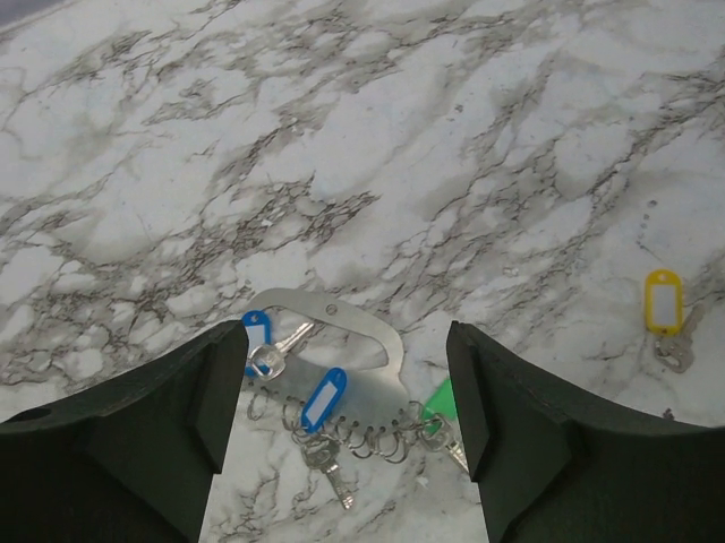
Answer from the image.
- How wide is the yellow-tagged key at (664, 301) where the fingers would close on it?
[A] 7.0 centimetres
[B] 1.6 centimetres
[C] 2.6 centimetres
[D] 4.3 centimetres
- C
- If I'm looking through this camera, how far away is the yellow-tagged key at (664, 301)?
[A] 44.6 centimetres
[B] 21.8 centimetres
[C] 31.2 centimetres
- C
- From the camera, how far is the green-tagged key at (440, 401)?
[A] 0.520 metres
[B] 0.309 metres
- B
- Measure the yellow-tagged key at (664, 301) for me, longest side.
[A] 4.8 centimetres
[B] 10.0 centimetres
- A
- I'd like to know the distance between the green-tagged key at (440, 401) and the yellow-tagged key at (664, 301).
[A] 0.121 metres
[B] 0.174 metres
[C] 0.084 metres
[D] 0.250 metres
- B
